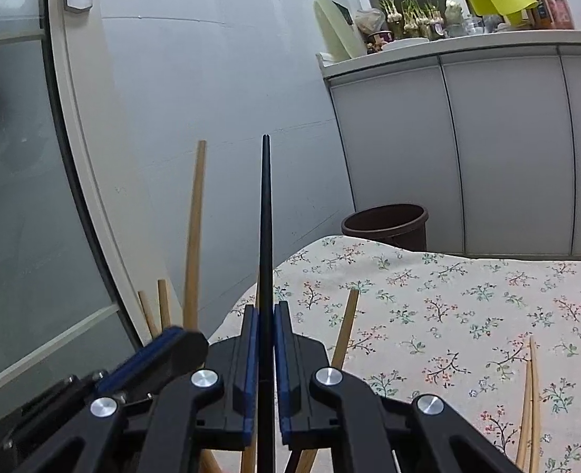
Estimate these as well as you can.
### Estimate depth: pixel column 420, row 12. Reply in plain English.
From where the picture was taken, pixel column 420, row 12 is about 118.7 cm away.

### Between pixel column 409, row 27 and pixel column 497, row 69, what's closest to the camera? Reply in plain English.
Comparing how far pixel column 409, row 27 and pixel column 497, row 69 are from the camera, the nearer is pixel column 497, row 69.

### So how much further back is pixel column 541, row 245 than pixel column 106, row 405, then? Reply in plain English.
The depth offset of pixel column 541, row 245 relative to pixel column 106, row 405 is 75.6 cm.

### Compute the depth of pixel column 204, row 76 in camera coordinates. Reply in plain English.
Relative to the camera, pixel column 204, row 76 sits at a depth of 61.3 cm.

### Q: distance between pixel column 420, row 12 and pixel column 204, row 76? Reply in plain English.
From pixel column 420, row 12 to pixel column 204, row 76 it is 123.0 cm.

